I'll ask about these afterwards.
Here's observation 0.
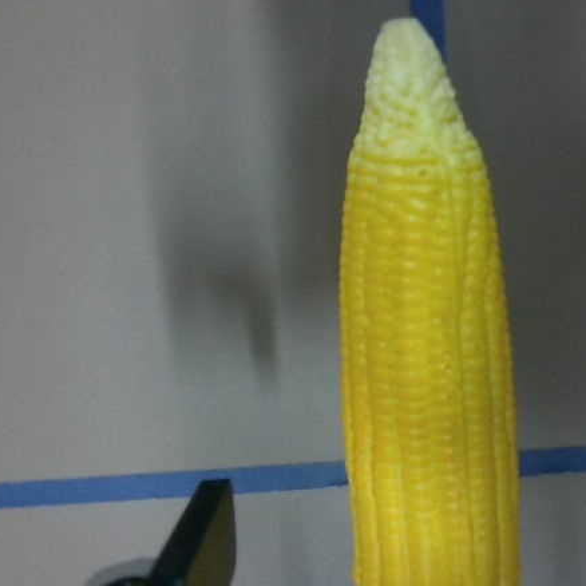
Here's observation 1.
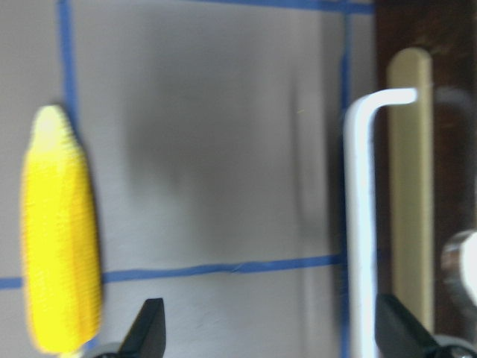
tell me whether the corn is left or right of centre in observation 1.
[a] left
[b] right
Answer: a
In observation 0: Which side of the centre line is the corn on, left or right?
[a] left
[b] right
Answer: b
